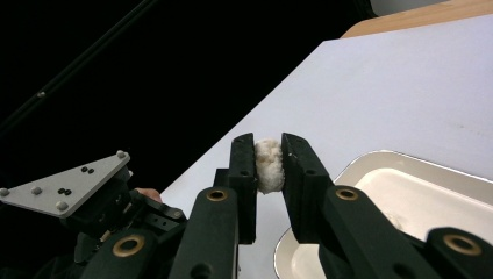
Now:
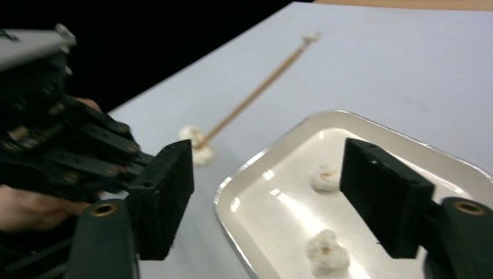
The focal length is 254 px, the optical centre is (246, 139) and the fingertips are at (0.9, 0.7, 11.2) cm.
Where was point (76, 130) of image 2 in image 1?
[143, 223]
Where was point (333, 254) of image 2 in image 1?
out of view
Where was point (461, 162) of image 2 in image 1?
out of view
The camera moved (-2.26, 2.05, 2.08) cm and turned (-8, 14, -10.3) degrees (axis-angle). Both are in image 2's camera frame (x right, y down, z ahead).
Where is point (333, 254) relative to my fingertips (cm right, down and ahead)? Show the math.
In image 1: out of view, so can't triangulate
Depth by eye ≈ 15.6 cm
Right of the camera = (x - centre x) · depth / focal length = (333 - 246) · 15.6 / 254 = 5.3 cm
Down from the camera = (y - centre y) · depth / focal length = (254 - 139) · 15.6 / 254 = 7.1 cm
From the fingertips = (right, down, depth) - fingertips = (5.3, 7.1, 15.6) - (0.9, 0.7, 11.2) = (4.4, 6.4, 4.4) cm
Between the fingers? no
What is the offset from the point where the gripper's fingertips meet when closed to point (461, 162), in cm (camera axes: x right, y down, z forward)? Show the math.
In image 1: out of view, so can't triangulate
Depth by eye ≈ 16.2 cm
Right of the camera ≈ 13.9 cm
Down from the camera ≈ 1.5 cm
From the fingertips = (right, down, depth) - fingertips = (13.9, 1.5, 16.2) - (0.9, 0.7, 11.2) = (13.0, 0.8, 5.0) cm
Between the fingers? no
